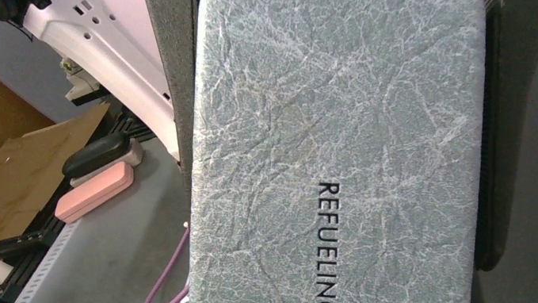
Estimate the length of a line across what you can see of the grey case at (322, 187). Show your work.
True span ~ 6.3 cm
Endpoints: (192, 185), (477, 191)
Span in pixels = sqrt((477 - 192)**2 + (191 - 185)**2) = 285 px
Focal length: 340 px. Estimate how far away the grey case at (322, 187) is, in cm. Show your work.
Depth = focal length * true span / span in pixels = 340 * 6.3 / 285 = 7.5 cm
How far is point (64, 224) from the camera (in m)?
0.715
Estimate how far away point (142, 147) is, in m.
0.791
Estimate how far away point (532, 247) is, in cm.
34.0
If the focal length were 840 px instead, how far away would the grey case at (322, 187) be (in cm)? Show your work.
Depth = focal length * true span / span in pixels = 840 * 6.3 / 285 = 18.6 cm
